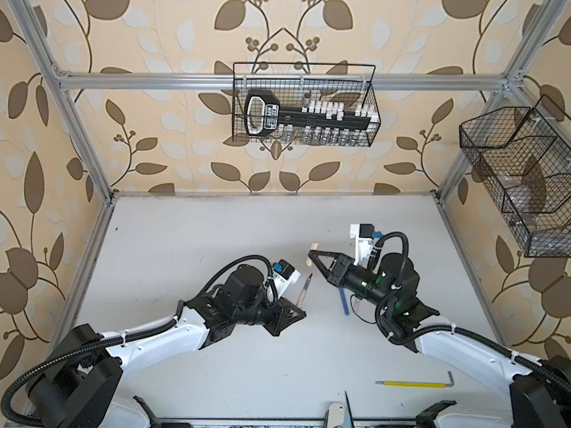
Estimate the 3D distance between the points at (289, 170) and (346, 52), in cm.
40.1
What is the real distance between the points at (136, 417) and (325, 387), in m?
0.44
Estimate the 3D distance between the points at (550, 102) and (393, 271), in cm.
56.0
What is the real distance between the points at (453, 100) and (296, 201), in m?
0.54
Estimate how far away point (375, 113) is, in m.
0.83
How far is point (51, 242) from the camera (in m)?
0.96
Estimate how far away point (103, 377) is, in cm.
42.6
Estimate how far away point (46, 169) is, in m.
0.92
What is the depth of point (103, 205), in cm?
126.5
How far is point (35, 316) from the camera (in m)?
0.86
